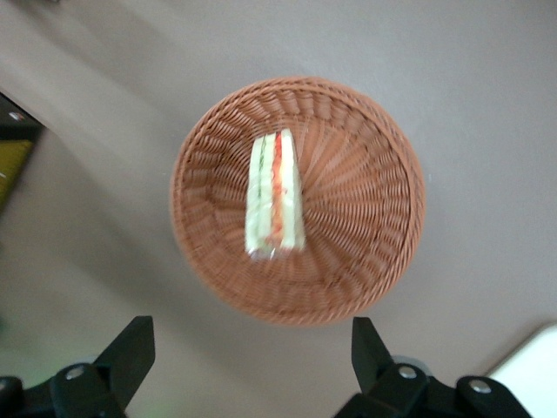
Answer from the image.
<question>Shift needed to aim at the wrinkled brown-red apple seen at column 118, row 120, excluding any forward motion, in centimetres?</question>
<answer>I'd need a view that shows the wrinkled brown-red apple, and this one doesn't.</answer>
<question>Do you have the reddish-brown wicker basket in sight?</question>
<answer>Yes</answer>
